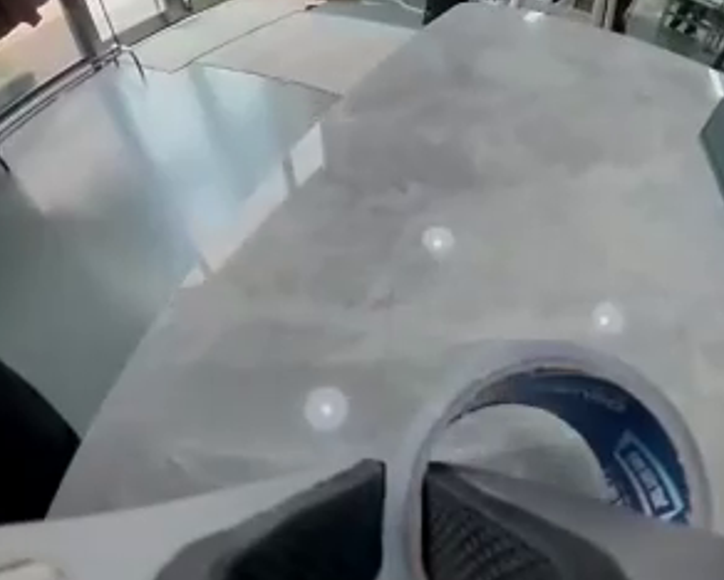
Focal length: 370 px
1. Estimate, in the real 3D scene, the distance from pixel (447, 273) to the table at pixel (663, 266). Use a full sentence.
The straight-line distance between pixel (447, 273) and the table at pixel (663, 266) is 0.17 m.
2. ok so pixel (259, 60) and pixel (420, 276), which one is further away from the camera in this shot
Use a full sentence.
Checking pixel (259, 60) against pixel (420, 276), the farther from the camera turns out to be pixel (259, 60).
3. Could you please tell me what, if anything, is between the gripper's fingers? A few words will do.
A roll of tape
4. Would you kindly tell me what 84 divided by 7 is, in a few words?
It is 12
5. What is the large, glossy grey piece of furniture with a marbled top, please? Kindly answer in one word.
Table
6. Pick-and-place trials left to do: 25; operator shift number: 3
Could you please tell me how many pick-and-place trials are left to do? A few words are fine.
25 trials
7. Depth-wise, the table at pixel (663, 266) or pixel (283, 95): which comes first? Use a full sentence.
In the depth comparison of the table at pixel (663, 266) and pixel (283, 95), the closer one is the table at pixel (663, 266).
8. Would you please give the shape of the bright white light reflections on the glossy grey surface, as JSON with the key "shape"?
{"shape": "round"}
